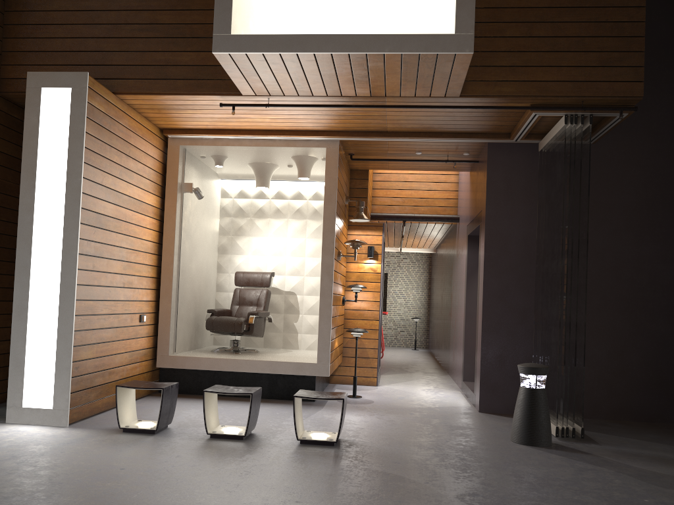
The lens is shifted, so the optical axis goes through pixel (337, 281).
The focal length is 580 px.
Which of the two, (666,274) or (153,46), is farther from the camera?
(666,274)

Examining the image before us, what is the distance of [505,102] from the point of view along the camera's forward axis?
17.6ft

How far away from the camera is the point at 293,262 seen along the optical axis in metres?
8.32

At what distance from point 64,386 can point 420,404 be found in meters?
3.86

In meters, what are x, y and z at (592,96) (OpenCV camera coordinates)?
(2.26, -1.64, 5.17)

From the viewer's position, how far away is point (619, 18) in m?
5.16

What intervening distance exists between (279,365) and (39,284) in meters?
2.64

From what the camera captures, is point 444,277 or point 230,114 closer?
point 230,114

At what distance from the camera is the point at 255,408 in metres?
4.90

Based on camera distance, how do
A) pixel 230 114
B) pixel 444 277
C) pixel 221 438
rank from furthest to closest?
1. pixel 444 277
2. pixel 230 114
3. pixel 221 438

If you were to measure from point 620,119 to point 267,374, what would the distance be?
4490 millimetres

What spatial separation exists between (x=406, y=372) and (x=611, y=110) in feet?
19.1

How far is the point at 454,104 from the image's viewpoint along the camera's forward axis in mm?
5459

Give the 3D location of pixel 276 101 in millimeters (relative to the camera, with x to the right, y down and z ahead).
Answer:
(-584, -1729, 5593)

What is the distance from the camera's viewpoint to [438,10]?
240 inches

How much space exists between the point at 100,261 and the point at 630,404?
570 cm

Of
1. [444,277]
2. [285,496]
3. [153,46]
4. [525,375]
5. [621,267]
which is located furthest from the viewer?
[444,277]

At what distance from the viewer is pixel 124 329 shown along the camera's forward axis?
599 cm

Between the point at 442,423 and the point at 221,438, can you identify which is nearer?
the point at 221,438

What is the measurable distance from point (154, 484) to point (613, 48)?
511cm

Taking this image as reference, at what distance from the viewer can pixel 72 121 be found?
16.7ft

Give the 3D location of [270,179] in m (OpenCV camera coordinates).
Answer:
(-0.94, -1.45, 8.29)

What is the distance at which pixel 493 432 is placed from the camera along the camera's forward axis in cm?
549
